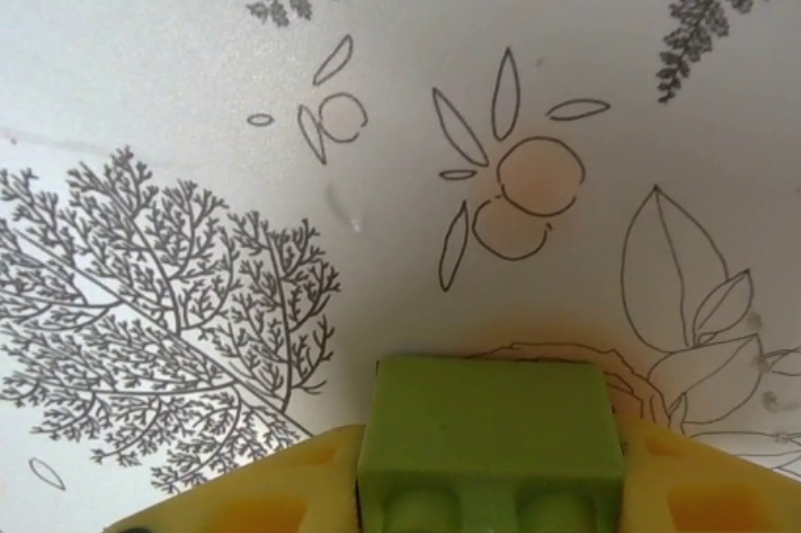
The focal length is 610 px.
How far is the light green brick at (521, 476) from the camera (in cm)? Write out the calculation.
Real size ≈ 3.2 cm
Edges: (358, 476), (623, 476)
Apparent size = 623 - 358 = 265 px
Distance from the camera = focal length × real size / apparent size = 610 × 3.2 / 265 = 7.4 cm
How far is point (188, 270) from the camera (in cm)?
8.3
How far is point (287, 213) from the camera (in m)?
0.078
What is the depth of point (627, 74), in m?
0.067
